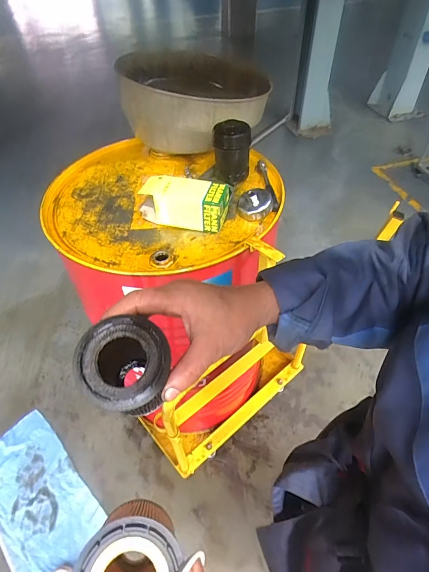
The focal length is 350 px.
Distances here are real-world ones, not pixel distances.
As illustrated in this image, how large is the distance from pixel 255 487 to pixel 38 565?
2.433 feet

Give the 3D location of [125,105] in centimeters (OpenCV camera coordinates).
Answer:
(-23.3, -47.2, 92.3)

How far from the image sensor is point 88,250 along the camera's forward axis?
2.398ft

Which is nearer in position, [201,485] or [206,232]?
[206,232]

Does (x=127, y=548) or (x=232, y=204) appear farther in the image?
(x=232, y=204)

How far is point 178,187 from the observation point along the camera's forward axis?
0.782 meters

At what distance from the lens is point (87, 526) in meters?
1.198

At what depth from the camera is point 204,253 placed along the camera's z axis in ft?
2.387

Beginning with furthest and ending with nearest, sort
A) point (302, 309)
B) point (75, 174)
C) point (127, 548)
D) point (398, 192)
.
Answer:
point (398, 192) → point (75, 174) → point (302, 309) → point (127, 548)

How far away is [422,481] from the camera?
9.39 inches

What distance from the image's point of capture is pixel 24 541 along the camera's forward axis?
1160mm

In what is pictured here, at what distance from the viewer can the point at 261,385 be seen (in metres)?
1.326

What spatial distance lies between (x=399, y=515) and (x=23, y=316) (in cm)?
187.2

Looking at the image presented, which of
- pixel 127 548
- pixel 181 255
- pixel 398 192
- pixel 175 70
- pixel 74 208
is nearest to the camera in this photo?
pixel 127 548

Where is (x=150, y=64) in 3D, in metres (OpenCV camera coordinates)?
(-0.192, -0.659, 1.050)

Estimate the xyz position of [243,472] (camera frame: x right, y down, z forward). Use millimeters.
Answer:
(108, 691, 1311)

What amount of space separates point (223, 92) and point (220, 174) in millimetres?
372

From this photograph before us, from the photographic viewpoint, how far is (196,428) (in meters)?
1.296

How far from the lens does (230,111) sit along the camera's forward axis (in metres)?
0.842

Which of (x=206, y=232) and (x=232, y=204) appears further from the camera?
(x=232, y=204)

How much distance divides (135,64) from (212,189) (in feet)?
1.939

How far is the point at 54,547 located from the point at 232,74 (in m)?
1.584

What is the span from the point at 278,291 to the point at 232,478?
1189mm
